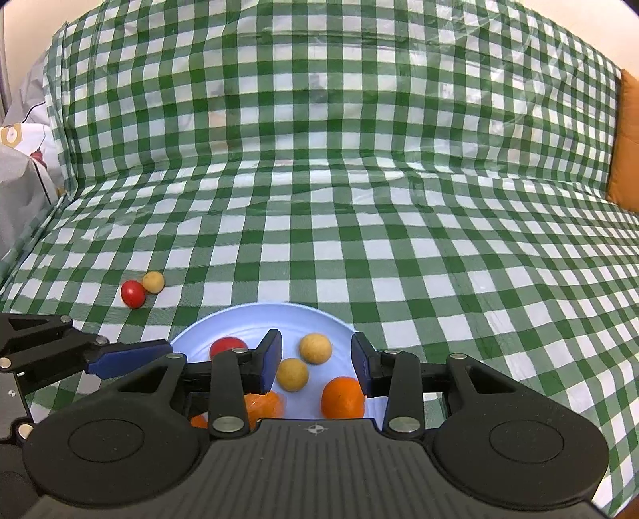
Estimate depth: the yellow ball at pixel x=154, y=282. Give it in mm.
about 299 mm
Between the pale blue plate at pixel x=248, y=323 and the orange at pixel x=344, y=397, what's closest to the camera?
the orange
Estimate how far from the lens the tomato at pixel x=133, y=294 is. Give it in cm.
about 28.1 cm
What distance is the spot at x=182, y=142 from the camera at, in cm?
about 48.9 cm
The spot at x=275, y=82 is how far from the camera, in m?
about 0.449 m
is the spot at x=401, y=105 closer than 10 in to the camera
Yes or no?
no
